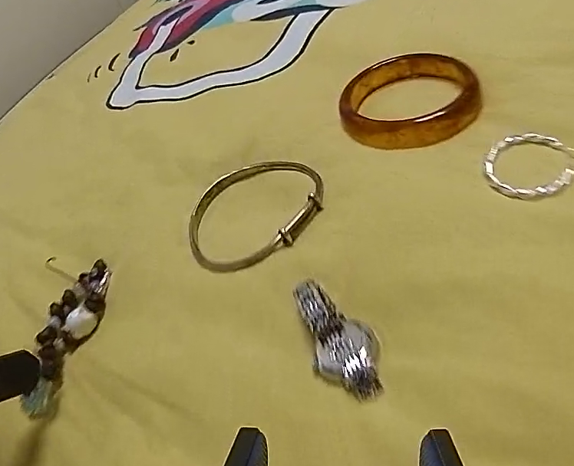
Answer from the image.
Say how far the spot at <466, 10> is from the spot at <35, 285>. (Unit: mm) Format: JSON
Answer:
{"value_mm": 345}
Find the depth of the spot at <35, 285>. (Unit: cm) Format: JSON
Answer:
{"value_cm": 26.5}
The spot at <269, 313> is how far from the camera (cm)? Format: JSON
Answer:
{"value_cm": 18.0}
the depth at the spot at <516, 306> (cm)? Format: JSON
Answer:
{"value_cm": 14.1}
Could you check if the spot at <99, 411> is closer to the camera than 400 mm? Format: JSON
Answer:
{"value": true}
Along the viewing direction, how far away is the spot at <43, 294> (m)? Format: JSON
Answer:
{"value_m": 0.253}
